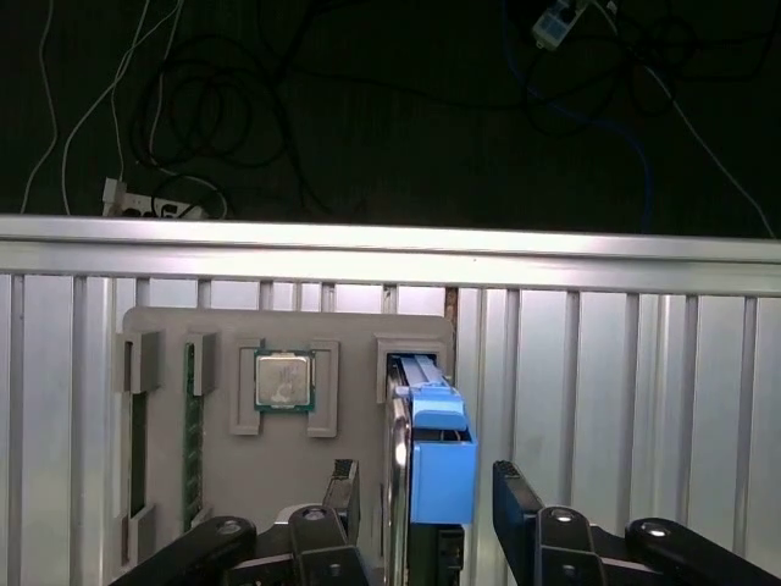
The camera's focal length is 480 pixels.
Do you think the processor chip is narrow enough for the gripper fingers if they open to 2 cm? no
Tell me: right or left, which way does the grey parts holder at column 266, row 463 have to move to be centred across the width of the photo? right
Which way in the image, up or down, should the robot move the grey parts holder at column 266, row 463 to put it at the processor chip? up
